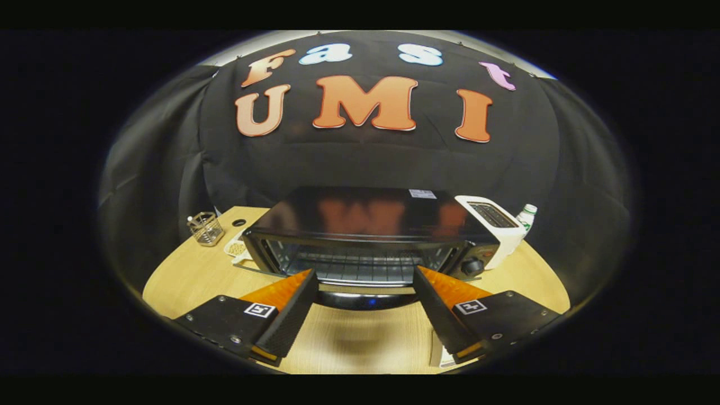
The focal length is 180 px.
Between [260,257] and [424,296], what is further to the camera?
[260,257]

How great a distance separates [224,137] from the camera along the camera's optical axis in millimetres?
608

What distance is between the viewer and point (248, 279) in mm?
340

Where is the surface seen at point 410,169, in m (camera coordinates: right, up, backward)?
(0.170, 0.173, -0.659)

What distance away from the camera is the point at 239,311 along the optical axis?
2.44 inches

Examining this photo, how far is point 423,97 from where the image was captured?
519 mm

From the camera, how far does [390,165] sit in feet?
2.16

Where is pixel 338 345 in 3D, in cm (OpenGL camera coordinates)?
(-4.4, -25.9, -22.4)

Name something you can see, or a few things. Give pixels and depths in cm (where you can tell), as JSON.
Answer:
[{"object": "black toaster oven", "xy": [365, 217], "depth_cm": 27.8}, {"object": "white pop-up toaster", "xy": [495, 224], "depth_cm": 32.7}, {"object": "round wooden table", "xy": [190, 275]}, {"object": "wire basket", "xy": [206, 228]}, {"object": "dark handle", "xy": [365, 301]}, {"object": "wire rack", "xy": [360, 268]}]

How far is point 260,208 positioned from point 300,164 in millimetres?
300

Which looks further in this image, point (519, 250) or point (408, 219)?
point (519, 250)

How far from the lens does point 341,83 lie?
0.51m

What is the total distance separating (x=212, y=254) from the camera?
394 mm

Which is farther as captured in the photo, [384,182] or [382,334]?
[384,182]

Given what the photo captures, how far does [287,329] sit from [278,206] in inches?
10.80

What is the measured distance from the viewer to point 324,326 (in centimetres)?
26.1

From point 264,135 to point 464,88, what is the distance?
2.716 feet

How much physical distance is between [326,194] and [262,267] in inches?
7.95
